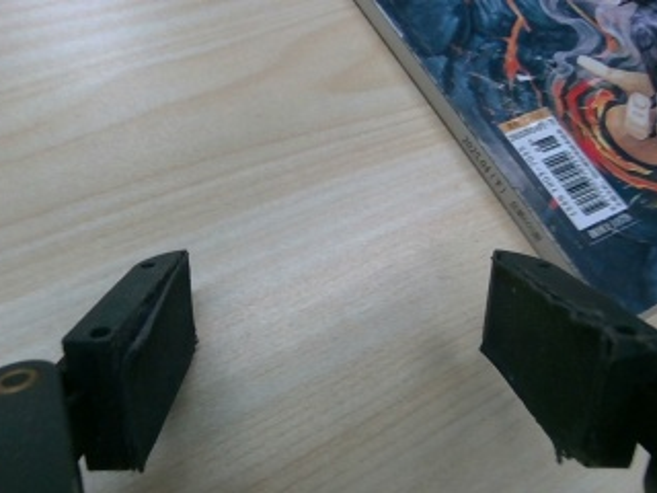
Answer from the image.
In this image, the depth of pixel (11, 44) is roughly thirteen centimetres.
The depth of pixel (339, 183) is thirteen centimetres.
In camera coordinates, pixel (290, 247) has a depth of twelve centimetres.
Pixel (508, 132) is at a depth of fourteen centimetres.
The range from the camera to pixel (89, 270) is eleven centimetres.
